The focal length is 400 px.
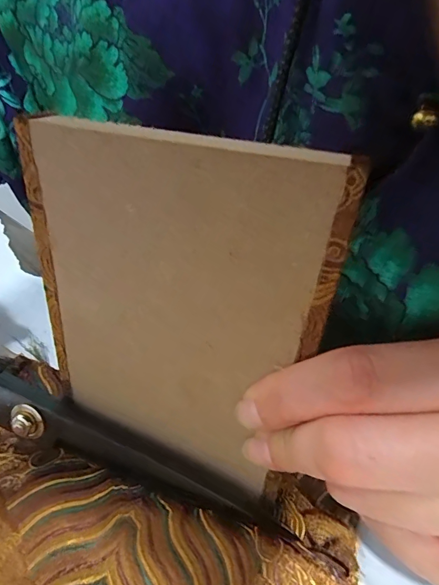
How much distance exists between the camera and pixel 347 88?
15.4 centimetres

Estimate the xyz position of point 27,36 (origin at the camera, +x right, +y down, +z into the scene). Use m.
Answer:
(-0.114, -0.151, 0.236)

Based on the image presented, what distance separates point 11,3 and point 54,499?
26.7cm

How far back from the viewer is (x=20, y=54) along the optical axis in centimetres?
24.2

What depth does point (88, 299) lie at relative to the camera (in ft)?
0.44

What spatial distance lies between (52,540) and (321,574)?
0.10 m

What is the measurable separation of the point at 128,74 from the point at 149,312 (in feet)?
0.53

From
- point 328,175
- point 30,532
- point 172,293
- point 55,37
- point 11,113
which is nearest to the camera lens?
point 328,175

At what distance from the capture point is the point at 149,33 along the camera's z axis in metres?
0.21

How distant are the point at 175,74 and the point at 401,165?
0.429ft

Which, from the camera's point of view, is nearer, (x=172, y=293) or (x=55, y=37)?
(x=172, y=293)

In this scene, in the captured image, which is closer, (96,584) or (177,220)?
(177,220)

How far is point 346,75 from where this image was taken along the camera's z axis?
0.501ft

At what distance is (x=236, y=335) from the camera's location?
124 millimetres

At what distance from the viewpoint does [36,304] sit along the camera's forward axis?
272mm

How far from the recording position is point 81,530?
0.479ft

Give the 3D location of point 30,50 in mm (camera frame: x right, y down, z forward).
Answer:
(-113, -144, 239)

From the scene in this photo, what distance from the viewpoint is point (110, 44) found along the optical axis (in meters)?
0.23

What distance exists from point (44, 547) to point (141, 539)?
0.04 m

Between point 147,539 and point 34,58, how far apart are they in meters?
0.27

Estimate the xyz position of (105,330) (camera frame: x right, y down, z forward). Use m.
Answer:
(-0.040, 0.014, 0.139)

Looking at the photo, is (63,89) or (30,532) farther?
(63,89)

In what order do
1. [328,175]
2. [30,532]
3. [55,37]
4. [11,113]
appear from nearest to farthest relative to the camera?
1. [328,175]
2. [30,532]
3. [55,37]
4. [11,113]
